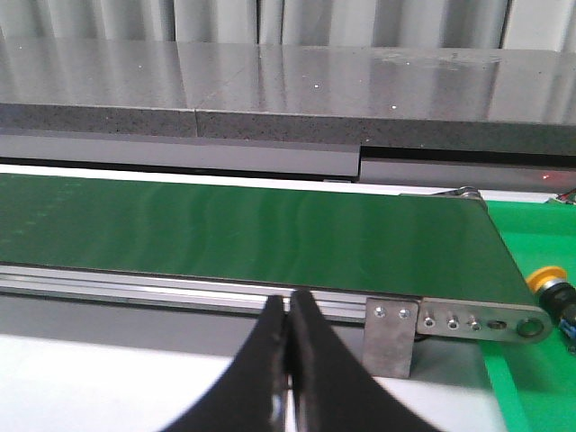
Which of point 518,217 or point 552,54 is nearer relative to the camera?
point 518,217

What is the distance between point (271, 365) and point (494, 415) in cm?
28.2

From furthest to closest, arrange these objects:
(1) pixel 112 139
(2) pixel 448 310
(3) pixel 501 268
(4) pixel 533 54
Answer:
(4) pixel 533 54 > (1) pixel 112 139 > (3) pixel 501 268 > (2) pixel 448 310

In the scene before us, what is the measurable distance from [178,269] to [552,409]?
27.0cm

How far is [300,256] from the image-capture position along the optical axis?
1.103 feet

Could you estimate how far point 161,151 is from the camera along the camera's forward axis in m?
0.64

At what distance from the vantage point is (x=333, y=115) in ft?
1.88

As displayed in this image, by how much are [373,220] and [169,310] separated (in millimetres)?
194

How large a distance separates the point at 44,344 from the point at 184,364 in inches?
4.56

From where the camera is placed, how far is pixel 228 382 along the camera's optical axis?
7.4 cm

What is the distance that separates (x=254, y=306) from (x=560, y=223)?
365 mm

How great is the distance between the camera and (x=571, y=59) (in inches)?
37.94

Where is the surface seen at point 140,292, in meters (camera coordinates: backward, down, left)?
(-0.322, 0.062, 0.104)

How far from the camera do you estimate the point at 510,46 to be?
1.10 metres

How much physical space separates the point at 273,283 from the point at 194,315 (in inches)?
4.31

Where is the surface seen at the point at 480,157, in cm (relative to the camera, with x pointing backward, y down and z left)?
(-59.2, -6.3, -25.9)

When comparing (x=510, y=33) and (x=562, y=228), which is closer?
(x=562, y=228)

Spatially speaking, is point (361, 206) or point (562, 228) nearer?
point (361, 206)

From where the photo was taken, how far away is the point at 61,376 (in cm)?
32.5

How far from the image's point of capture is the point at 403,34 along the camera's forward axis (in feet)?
3.86

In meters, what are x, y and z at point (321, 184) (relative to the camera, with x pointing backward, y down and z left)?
(-0.617, -0.029, -0.051)

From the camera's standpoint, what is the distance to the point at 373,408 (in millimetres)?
65

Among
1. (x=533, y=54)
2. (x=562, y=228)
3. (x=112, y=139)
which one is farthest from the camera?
(x=533, y=54)
